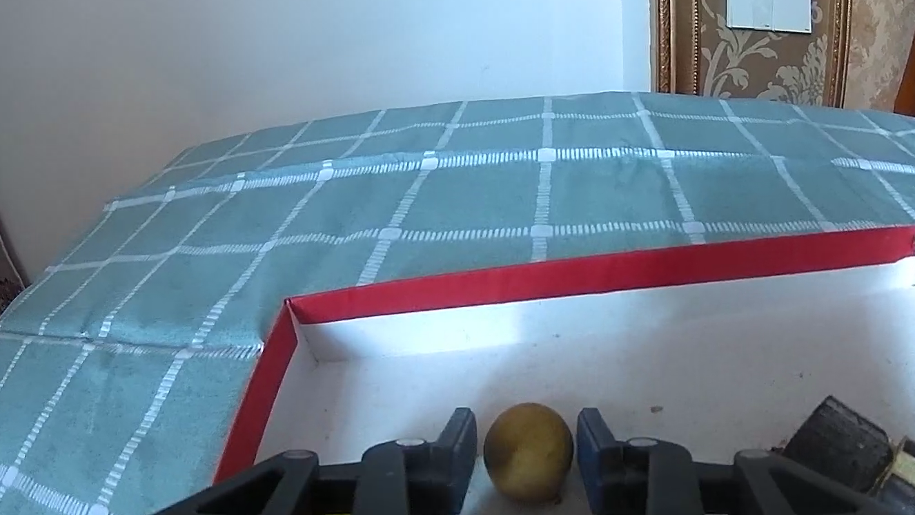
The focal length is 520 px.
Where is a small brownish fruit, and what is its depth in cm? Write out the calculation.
Location: (529, 444)
Edges: (508, 496), (547, 406)
Size in the image = √((547 - 508)² + (496 - 406)²) = 98 px
Physical size ≈ 2.9 cm
Depth = focal length × physical size / size in the image = 520 × 2.9 / 98 = 15.4 cm
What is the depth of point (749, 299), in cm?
21.1
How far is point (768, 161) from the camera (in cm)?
35.7
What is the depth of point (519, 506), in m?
0.150
